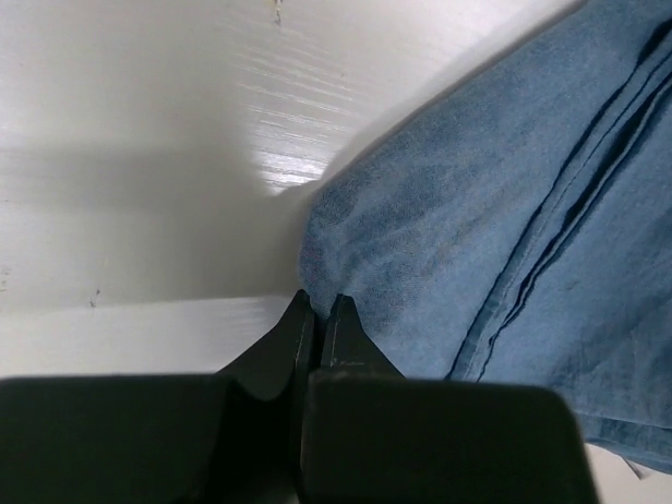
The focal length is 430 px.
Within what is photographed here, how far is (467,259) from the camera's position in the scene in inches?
6.70

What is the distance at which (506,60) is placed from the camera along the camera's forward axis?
0.12 metres

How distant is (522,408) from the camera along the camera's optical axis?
33 mm

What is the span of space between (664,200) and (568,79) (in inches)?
4.40

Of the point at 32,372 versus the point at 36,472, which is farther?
the point at 32,372

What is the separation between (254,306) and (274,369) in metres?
0.06

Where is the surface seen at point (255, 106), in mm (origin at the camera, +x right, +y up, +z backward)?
(-18, 33, -98)

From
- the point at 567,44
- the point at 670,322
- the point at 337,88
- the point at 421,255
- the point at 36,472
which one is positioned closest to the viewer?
the point at 36,472

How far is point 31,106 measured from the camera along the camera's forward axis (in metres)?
0.08

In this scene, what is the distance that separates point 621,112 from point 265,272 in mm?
143

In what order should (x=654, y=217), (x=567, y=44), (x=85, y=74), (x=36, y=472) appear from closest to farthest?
(x=36, y=472)
(x=85, y=74)
(x=567, y=44)
(x=654, y=217)

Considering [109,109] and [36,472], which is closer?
[36,472]

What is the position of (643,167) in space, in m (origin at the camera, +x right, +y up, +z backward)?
(0.131, 0.036, -0.180)

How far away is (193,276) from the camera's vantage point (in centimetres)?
12.1

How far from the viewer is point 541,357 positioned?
24.3cm

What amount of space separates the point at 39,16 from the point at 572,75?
14.2 cm

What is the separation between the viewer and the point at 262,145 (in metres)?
0.10

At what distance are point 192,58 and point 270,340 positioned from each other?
0.204ft

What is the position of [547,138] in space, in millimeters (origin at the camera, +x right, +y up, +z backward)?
(75, 41, -151)

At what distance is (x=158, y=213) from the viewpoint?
104 millimetres

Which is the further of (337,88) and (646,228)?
(646,228)

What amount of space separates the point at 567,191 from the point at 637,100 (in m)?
0.04

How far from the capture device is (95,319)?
0.12 meters
